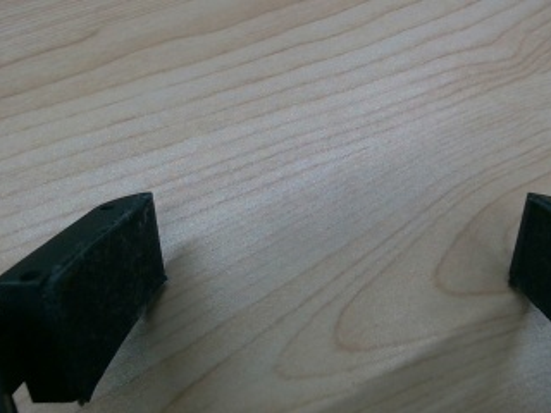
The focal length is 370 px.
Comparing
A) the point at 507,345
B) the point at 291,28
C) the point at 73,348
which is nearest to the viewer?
the point at 73,348

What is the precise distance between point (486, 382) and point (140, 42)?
0.478 ft

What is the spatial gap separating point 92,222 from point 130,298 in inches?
0.61

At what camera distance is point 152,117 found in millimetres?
119

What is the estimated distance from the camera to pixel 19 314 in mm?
53

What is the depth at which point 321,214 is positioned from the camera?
0.334 ft

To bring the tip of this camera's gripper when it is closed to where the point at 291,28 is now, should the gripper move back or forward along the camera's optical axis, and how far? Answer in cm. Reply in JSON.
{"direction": "forward", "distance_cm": 2.0}

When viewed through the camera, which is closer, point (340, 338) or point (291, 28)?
point (340, 338)

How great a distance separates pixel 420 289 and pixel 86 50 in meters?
0.13

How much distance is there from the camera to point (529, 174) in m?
0.10

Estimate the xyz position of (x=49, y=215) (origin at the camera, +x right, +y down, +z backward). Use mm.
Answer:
(-62, 3, -106)

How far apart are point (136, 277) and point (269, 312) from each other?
33mm

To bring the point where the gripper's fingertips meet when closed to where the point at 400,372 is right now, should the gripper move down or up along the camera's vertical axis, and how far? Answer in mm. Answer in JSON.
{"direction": "down", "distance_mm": 32}

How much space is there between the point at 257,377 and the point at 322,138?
68 mm

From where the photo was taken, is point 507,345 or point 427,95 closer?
point 507,345

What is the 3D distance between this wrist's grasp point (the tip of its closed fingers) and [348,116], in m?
0.04

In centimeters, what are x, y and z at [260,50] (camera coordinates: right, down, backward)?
(-0.5, -5.3, -12.8)

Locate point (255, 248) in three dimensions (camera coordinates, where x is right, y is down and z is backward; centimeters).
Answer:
(-0.5, 1.1, -9.9)

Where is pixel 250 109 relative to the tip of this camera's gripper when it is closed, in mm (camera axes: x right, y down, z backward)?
(-27, -37, -6)

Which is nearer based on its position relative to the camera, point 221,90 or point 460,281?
point 460,281

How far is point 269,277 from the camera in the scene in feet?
0.31

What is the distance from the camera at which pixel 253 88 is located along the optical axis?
121mm

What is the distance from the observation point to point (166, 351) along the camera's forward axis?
9.0 cm

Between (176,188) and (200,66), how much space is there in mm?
46

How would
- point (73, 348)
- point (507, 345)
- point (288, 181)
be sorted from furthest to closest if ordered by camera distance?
point (288, 181) > point (507, 345) > point (73, 348)

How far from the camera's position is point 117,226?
0.07m

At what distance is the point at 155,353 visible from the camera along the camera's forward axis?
0.09 m
